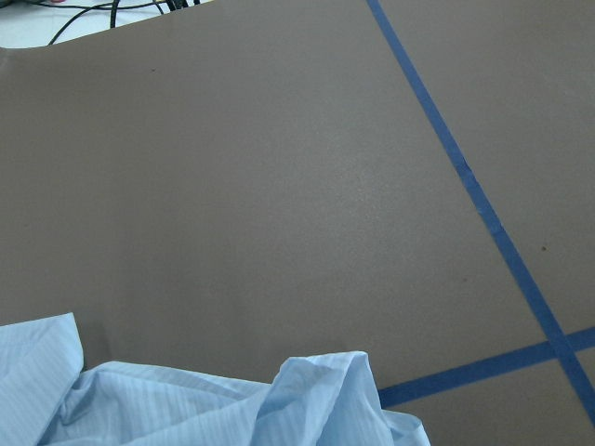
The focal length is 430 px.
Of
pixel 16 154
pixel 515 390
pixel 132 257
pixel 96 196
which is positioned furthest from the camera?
pixel 16 154

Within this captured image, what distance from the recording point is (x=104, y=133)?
1.202 ft

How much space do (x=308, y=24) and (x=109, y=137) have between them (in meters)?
0.208

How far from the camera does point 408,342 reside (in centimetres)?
25.4

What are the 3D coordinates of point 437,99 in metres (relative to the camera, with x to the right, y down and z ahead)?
(0.110, -0.097, 0.341)

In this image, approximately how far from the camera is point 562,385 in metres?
0.233

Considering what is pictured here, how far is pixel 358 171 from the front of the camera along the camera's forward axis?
12.48 inches

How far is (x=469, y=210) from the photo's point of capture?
0.954 feet

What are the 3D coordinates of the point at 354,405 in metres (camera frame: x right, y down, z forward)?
(0.030, 0.097, 0.227)

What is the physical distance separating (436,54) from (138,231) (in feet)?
0.926

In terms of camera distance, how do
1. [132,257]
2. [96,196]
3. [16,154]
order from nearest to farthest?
[132,257], [96,196], [16,154]

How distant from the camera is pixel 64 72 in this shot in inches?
16.20

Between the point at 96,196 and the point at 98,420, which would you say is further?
the point at 96,196

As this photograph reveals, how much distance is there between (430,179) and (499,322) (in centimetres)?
10.7

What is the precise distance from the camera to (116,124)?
37.0 cm

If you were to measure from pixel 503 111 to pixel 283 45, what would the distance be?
0.199 m

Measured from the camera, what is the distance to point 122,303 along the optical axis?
0.288 m

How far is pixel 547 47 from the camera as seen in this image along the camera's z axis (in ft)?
1.162

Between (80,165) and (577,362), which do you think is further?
(80,165)

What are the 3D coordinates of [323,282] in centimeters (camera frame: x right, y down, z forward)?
(1.6, 4.0, 27.8)

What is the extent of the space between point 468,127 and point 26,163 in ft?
1.178

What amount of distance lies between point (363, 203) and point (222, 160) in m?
0.116

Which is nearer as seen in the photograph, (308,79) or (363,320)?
(363,320)
